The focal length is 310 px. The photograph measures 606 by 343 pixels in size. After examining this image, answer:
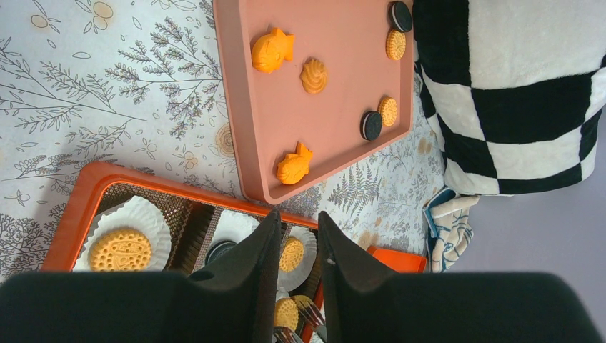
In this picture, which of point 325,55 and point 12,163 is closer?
point 12,163

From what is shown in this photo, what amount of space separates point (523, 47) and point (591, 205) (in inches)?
21.61

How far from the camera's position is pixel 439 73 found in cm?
51.6

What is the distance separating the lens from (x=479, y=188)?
0.77 meters

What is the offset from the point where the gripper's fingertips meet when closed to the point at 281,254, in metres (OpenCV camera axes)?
(-0.029, 0.089, 0.266)

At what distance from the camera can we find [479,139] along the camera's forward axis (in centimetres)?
60.1

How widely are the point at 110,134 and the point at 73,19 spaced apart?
8.7 centimetres

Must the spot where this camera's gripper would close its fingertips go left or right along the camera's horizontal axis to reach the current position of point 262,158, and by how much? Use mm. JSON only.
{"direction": "left", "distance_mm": 42}

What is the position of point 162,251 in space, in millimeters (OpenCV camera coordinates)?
(-138, 74, 296)

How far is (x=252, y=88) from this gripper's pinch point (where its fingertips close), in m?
0.18

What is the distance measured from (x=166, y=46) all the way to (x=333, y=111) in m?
0.23

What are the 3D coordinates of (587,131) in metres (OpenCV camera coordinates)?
(0.523, -0.080, 0.562)

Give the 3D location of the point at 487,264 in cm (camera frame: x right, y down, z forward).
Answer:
(50.4, 24.7, 83.9)

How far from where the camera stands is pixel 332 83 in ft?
1.35

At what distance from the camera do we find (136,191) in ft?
0.90

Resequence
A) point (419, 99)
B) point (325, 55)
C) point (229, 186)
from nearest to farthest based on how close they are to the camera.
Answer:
point (229, 186) < point (325, 55) < point (419, 99)

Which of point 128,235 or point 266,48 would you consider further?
point 266,48

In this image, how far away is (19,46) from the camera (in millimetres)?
207

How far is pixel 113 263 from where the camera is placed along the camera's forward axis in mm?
265

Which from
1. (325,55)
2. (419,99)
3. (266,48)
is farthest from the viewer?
(419,99)

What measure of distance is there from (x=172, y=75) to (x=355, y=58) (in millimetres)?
257

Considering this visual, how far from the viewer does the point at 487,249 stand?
2.774ft

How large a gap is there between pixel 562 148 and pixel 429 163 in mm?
254

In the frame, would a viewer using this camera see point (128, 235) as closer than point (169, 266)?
Yes

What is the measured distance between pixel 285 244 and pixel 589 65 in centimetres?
48.0

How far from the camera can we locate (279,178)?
36.6cm

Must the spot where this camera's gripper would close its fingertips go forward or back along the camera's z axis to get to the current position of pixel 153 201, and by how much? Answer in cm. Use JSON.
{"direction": "forward", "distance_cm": 13.9}
